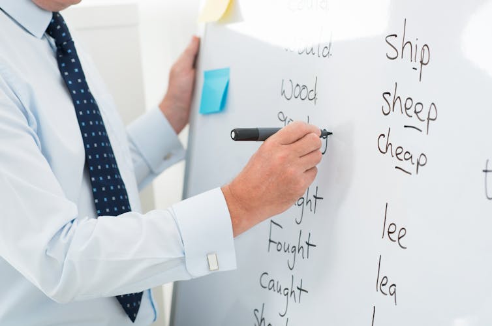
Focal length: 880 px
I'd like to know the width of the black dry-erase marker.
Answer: 0.02 m
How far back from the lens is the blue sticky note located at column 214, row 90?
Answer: 1.42 m
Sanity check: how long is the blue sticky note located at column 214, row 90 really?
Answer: 0.07 m
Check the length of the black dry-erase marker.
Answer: 0.14 m
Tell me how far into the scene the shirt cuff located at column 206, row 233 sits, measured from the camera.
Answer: 1.17 m
